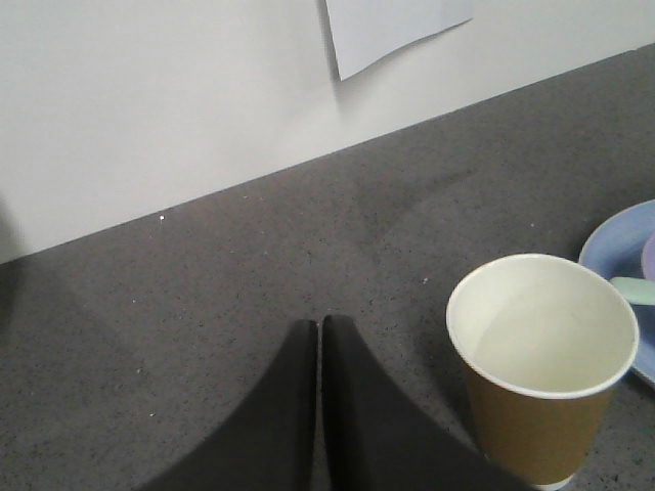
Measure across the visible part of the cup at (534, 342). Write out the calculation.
Actual size ≈ 12.5 cm
Edges: (482, 449), (574, 262)
Apparent size = √((574 − 482)² + (449 − 262)²) = 208 px
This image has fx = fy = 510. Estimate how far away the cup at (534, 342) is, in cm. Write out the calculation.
Distance from the camera = focal length × actual size / apparent size = 510 × 12.5 / 208 = 30.6 cm
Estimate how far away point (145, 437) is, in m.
0.39
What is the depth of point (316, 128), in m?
0.64
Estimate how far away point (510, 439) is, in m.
0.27
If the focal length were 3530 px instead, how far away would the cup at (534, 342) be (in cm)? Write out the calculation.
Distance from the camera = focal length × actual size / apparent size = 3530 × 12.5 / 208 = 212.1 cm
